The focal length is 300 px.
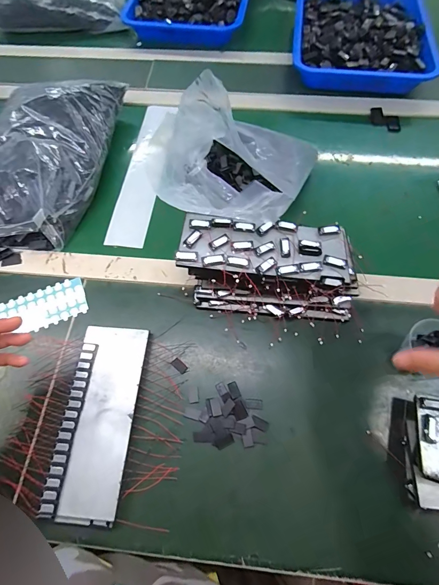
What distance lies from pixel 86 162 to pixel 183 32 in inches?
16.31

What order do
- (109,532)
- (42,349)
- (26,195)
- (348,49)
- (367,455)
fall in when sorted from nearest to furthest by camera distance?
(109,532)
(367,455)
(42,349)
(26,195)
(348,49)

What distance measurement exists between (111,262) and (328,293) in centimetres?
30.7

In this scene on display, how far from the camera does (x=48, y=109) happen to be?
0.472m

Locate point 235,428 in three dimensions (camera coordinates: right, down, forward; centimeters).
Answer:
(1.8, 15.7, 34.6)

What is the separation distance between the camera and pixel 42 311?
0.412m

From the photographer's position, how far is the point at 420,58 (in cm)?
55.8

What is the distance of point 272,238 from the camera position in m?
0.370

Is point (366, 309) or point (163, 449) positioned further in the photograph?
point (366, 309)

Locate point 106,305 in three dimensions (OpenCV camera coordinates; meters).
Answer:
(-0.158, 0.018, 0.419)

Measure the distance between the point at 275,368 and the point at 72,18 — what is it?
0.858 metres

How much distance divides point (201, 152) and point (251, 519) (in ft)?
1.436

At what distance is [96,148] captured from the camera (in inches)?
19.24

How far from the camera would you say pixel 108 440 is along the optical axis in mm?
334

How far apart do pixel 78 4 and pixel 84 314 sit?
0.712 metres

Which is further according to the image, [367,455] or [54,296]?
[54,296]

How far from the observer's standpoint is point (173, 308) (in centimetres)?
41.0

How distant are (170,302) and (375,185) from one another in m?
0.383

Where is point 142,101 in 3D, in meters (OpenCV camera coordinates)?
(-0.151, -0.375, 0.589)

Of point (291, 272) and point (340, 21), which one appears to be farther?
point (340, 21)

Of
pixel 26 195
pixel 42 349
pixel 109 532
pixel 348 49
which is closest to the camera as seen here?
pixel 109 532

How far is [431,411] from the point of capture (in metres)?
0.324

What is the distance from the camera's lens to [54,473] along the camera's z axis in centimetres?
31.8
